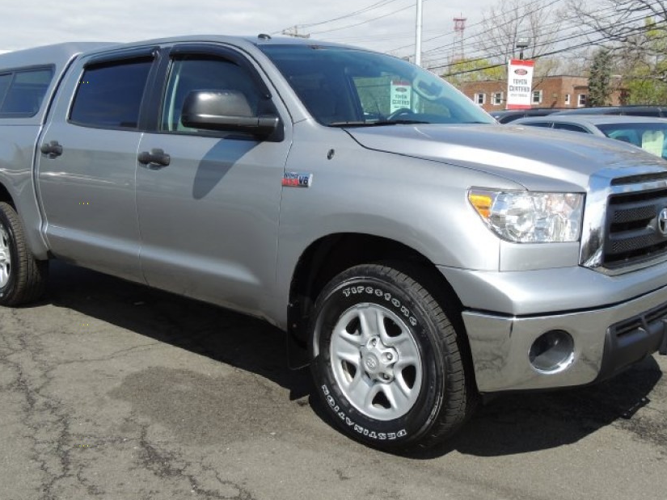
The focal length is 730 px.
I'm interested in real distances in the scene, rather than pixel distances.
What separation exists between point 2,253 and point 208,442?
3240 mm

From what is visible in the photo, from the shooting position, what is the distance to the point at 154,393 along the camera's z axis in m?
4.22

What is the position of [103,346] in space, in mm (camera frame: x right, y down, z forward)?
(-1598, 672, 5090)

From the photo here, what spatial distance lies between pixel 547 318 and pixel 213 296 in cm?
201

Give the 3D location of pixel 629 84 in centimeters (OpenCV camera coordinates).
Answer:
(2013, -1128, 4955)

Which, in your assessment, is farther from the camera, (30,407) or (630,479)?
(30,407)

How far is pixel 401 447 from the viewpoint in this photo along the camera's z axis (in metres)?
3.39

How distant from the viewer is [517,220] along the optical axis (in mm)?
3008

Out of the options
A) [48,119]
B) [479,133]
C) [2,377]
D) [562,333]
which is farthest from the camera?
[48,119]

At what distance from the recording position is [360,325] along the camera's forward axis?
352cm

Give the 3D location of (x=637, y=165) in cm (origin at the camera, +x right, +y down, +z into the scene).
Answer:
(143, -40, 344)

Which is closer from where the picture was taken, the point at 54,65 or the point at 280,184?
the point at 280,184

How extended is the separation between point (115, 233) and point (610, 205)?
10.0 ft

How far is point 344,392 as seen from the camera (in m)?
3.57

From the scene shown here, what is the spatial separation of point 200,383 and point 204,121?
5.37 ft

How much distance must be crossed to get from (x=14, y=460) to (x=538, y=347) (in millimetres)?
2426

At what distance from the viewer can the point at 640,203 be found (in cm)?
331

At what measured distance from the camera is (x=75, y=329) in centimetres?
550

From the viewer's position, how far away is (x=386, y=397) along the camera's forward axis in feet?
11.2

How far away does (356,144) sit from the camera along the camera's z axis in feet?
11.4

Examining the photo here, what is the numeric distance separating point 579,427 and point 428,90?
2189 millimetres

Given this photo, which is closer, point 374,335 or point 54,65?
point 374,335

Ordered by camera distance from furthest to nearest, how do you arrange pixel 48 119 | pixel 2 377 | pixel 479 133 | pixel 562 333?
pixel 48 119 > pixel 2 377 > pixel 479 133 > pixel 562 333
